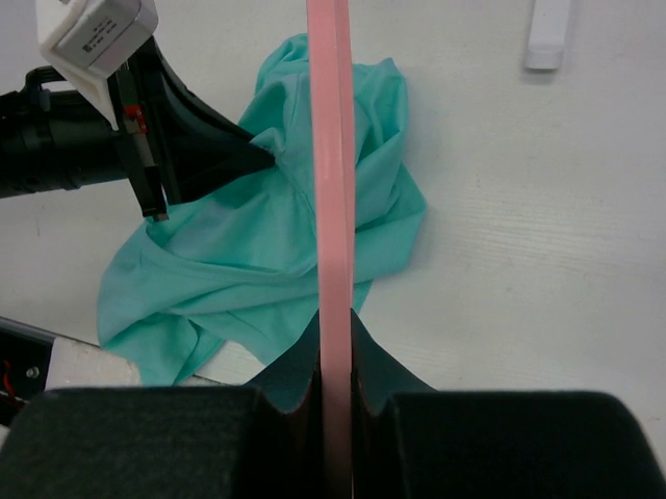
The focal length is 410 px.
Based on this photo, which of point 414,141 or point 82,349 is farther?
point 82,349

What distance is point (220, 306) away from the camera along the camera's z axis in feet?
1.236

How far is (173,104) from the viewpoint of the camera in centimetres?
24.0

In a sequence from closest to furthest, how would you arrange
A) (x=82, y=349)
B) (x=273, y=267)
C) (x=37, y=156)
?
(x=37, y=156), (x=273, y=267), (x=82, y=349)

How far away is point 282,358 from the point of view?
0.325 feet

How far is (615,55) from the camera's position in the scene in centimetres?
35.2

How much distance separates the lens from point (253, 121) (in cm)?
34.1

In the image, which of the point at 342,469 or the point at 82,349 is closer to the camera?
the point at 342,469

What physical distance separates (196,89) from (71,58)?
1.065 feet

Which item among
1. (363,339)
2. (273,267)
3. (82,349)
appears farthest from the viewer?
(82,349)

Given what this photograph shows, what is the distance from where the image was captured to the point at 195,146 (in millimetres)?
271

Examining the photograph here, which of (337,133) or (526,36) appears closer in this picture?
(337,133)

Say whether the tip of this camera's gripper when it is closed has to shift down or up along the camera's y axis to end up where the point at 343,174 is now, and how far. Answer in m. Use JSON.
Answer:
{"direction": "up", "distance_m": 0.036}

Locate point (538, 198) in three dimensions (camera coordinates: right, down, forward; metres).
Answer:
(0.174, -0.051, 0.359)

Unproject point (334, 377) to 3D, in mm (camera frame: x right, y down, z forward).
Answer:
(-1, 27, 89)

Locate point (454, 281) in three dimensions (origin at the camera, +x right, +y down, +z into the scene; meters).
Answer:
(0.103, 0.023, 0.372)

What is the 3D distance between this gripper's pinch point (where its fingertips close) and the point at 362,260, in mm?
217

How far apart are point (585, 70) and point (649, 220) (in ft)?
0.470

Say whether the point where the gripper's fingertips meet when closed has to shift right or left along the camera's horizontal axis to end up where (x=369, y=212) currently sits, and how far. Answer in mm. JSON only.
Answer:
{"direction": "right", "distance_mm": 27}

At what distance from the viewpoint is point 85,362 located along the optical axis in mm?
472

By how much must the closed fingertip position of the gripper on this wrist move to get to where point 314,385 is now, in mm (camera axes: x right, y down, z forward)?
(-4, 9, -64)

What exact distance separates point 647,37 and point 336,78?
39.7cm

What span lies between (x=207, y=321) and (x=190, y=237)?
8.5cm

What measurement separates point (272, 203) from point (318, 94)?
26.0cm

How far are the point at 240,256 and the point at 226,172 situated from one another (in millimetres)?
83

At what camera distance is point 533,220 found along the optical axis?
358 mm

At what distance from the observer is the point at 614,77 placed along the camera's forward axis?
0.351 meters
